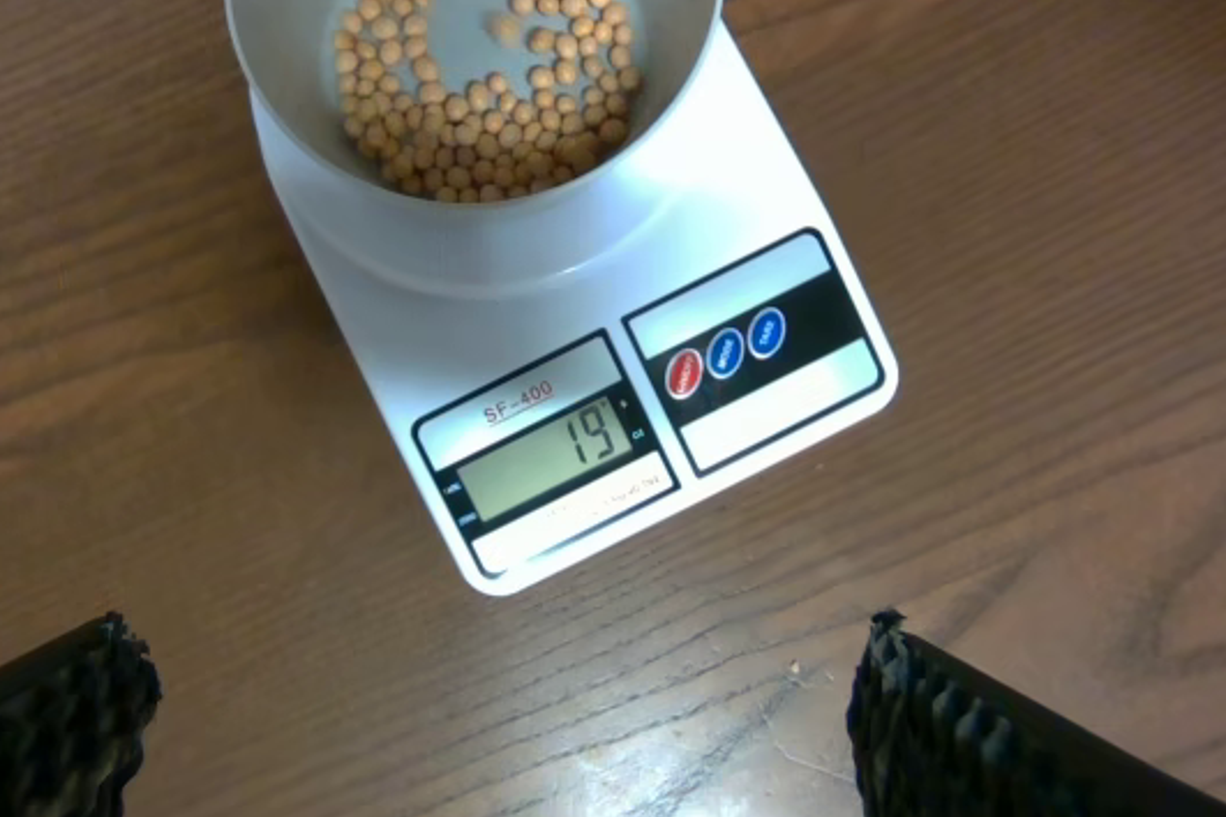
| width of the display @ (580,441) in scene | 1.9cm |
